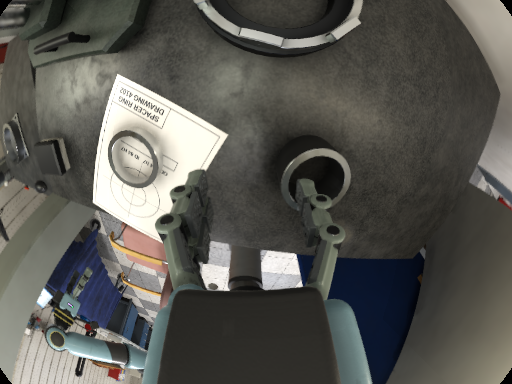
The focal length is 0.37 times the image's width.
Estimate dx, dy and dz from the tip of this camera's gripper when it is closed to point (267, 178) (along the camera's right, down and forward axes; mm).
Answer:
(21, -24, 156)

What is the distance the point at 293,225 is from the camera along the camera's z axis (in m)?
0.361

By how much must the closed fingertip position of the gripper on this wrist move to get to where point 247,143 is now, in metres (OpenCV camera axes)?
(-0.010, -0.074, 0.123)

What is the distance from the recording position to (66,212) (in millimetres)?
370

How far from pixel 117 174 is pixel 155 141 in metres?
0.099

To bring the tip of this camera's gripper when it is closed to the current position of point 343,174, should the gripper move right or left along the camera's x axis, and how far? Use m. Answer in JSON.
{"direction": "right", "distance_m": 0.122}

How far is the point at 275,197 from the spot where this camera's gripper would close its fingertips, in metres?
0.181

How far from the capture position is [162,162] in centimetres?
27.4

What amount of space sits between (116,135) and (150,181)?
9.6 cm

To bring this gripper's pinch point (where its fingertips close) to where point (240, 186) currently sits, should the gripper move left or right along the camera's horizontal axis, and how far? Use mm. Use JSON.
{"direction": "left", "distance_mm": 23}

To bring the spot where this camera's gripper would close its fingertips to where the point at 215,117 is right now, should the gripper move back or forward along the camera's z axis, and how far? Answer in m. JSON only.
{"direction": "forward", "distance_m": 0.100}

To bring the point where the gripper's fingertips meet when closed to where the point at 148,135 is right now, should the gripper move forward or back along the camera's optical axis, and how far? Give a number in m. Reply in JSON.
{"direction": "forward", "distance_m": 0.097}

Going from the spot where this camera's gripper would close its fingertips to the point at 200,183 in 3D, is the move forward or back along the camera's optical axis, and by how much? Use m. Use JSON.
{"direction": "back", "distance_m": 0.023}

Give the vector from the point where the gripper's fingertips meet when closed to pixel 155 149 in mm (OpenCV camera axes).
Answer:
(-148, -66, 103)

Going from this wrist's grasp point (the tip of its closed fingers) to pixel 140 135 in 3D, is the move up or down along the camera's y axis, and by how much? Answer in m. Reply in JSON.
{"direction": "up", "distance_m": 0.085}

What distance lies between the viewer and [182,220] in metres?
0.096

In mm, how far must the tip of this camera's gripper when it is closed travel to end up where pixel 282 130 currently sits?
151

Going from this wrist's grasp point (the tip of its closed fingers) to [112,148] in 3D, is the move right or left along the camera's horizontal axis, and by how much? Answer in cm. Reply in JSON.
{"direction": "left", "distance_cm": 23.1}

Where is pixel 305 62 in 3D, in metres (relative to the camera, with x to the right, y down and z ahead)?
(0.066, -0.174, 0.203)

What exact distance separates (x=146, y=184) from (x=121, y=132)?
0.316 ft
